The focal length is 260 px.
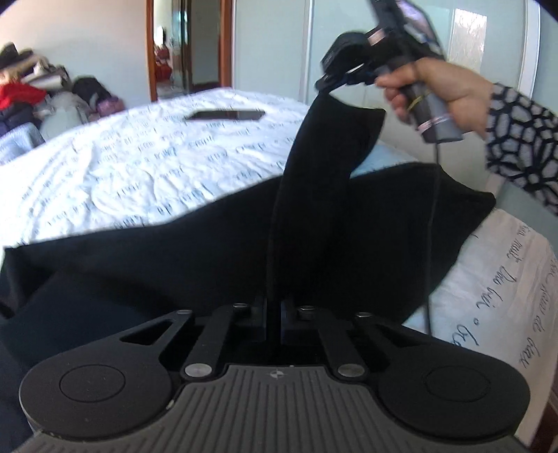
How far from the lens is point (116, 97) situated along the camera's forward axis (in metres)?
1.69

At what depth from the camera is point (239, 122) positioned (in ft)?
1.39

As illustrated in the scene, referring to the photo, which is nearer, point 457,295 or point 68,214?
point 457,295

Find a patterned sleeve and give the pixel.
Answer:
(523, 139)

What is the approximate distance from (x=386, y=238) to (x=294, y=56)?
38.52 inches

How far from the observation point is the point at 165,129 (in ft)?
1.34

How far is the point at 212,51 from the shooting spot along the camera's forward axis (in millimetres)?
3057

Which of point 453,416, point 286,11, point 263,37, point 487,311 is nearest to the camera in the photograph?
point 453,416

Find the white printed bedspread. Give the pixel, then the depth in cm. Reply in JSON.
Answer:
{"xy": [140, 167], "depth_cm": 30.3}

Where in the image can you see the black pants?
(244, 254)

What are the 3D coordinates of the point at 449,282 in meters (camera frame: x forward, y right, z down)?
(0.172, 0.138, 0.040)

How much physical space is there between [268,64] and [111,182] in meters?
1.06

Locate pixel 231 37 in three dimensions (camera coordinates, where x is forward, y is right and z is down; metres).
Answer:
(1.195, -0.262, -1.152)

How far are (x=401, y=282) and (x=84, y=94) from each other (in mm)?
2355

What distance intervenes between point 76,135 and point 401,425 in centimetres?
69.8

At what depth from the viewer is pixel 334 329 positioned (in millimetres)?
79

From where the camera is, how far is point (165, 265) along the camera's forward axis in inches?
6.60

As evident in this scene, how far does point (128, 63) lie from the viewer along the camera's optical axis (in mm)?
1658

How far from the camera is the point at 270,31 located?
2.995 ft

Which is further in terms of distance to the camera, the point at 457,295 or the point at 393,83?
the point at 393,83
